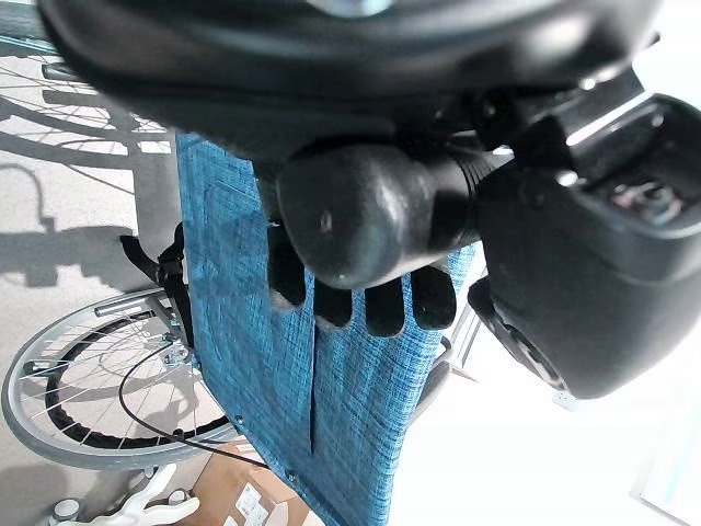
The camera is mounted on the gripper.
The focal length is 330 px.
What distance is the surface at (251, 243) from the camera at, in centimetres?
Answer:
32.8
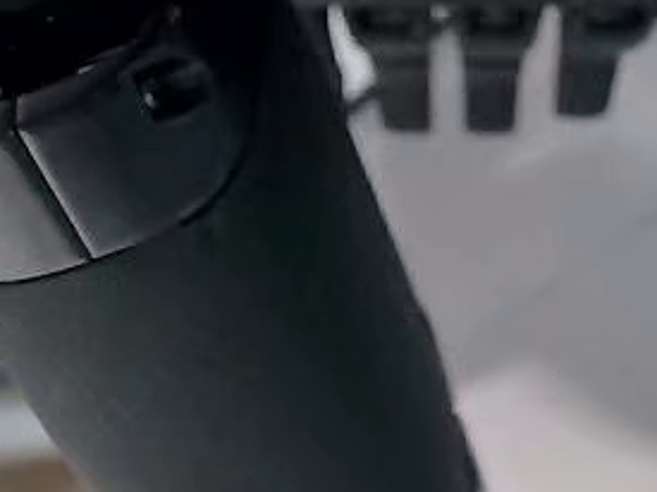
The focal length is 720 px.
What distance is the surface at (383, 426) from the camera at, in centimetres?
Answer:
7.1
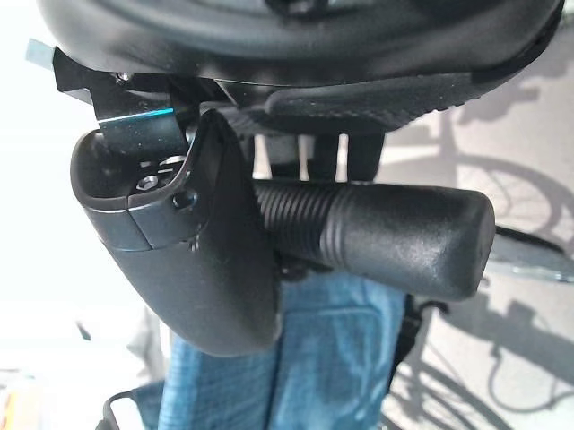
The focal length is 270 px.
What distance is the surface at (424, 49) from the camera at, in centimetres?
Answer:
4.4
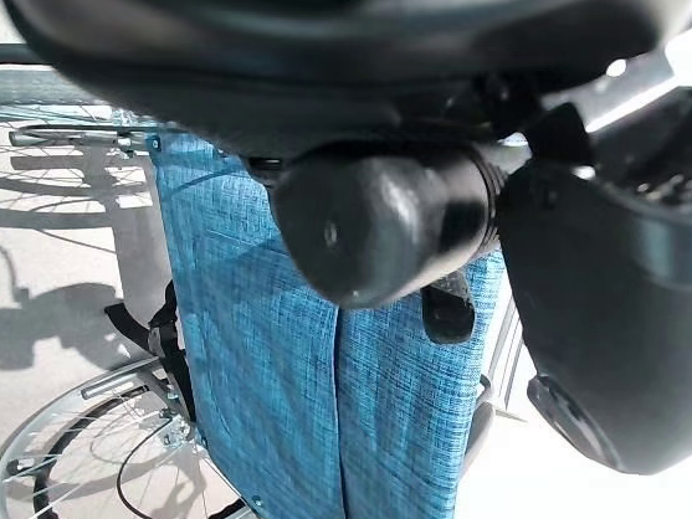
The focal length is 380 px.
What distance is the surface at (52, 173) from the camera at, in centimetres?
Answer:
72.1
